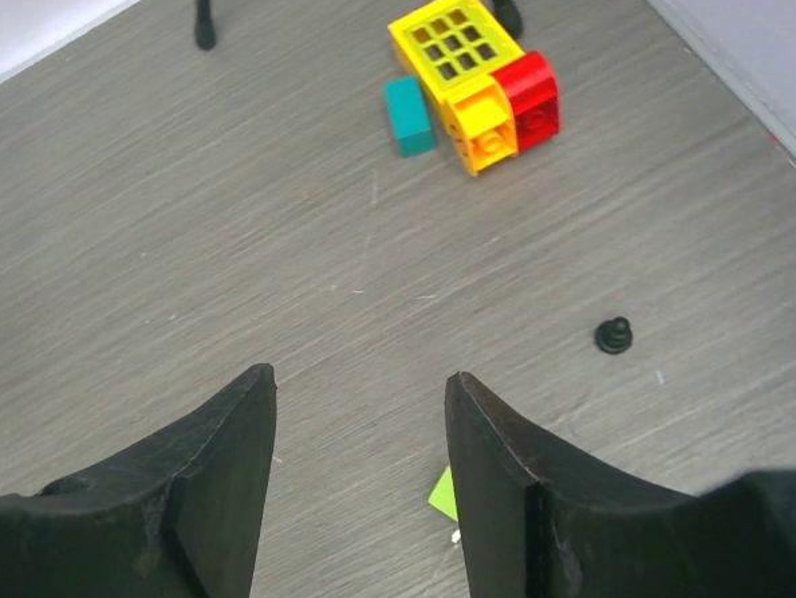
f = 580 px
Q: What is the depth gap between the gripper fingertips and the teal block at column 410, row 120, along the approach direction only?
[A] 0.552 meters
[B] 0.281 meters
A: [B] 0.281 meters
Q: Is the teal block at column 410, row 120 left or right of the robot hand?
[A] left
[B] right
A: [B] right
